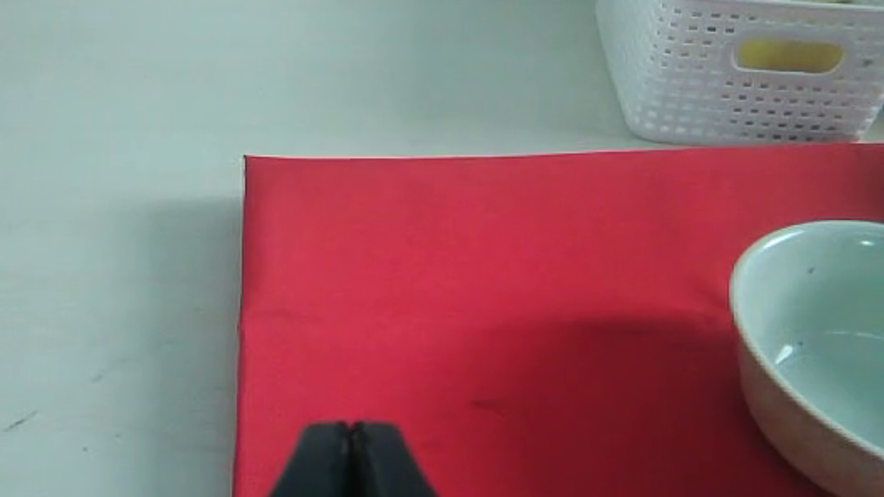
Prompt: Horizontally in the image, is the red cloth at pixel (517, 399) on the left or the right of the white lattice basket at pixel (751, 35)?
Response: Left.

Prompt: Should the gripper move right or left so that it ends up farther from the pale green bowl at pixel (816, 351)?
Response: Left.

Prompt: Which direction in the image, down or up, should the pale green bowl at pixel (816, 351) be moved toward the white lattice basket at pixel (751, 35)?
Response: Up.

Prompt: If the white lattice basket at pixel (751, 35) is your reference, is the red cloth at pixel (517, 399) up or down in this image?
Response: Down.

